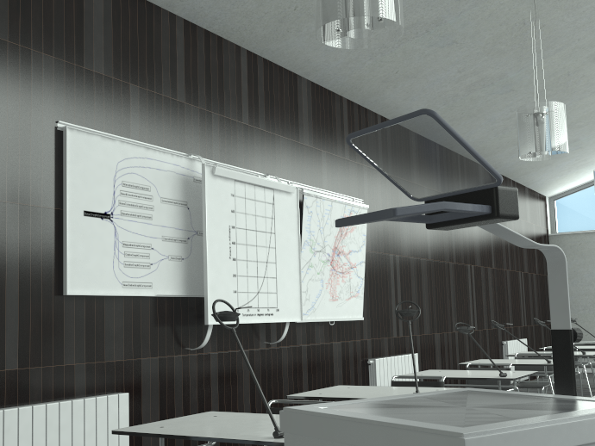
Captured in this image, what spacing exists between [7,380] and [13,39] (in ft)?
6.04

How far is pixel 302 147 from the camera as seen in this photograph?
6.73m

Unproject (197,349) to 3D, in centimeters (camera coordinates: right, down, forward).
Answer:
(-68, 85, 515)

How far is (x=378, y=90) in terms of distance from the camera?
762cm

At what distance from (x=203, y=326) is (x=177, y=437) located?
2.25m

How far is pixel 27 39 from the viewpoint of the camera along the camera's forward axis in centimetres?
430

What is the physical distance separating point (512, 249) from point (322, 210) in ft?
20.7

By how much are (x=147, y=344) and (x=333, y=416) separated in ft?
11.7

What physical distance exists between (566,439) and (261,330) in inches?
185

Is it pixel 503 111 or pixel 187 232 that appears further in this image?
pixel 503 111

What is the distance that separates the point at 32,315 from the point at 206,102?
7.22 feet

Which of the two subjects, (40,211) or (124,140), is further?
(124,140)

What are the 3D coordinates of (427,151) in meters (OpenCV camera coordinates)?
(0.25, -0.14, 1.49)

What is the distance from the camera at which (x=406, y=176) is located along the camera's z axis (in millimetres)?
1600

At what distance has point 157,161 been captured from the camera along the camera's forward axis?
198 inches

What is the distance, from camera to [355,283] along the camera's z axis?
710 centimetres

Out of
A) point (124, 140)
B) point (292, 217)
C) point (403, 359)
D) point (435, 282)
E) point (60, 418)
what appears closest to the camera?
point (60, 418)

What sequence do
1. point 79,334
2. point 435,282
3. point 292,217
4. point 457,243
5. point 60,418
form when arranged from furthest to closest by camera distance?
point 457,243 > point 435,282 > point 292,217 > point 79,334 > point 60,418

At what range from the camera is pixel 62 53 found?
14.8ft

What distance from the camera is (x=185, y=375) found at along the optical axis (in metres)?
5.09

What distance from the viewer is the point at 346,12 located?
2970 mm

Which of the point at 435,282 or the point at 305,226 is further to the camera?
the point at 435,282

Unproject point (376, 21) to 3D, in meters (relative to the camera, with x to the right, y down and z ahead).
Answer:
(0.32, -0.81, 3.09)
